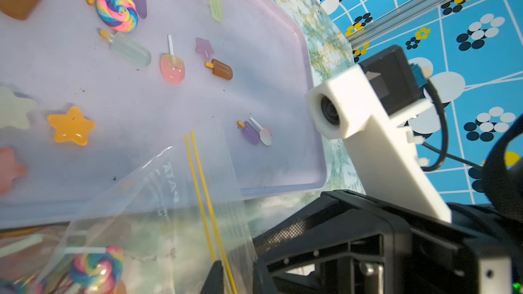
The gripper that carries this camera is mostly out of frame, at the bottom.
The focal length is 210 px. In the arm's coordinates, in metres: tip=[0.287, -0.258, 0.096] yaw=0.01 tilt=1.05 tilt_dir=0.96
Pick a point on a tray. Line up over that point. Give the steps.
Tray: pixel (47, 56)
Spot straight below the gripper: (234, 271)
Offset right in the picture ≈ -0.082 m
Offset up in the picture ≈ 0.111 m
Picture right, in the arm's axes = (cos(yaw), sin(yaw)) = (cos(0.01), sin(0.01)) = (1.000, 0.010)
Picture up, in the arm's axes = (-sin(yaw), cos(yaw)) = (-0.010, 1.000)
Move = offset right * picture right + offset up * picture up = -0.082 * (1.000, 0.010) + 0.111 * (-0.010, 1.000) = (-0.083, 0.110) m
Goal = tip + move = (0.287, -0.258) + (-0.083, 0.110) = (0.204, -0.148) m
Length of the move = sqrt((-0.083)^2 + 0.110^2) = 0.138 m
Lined up to begin with (within 0.02 m)? 0.138 >= 0.02, so no
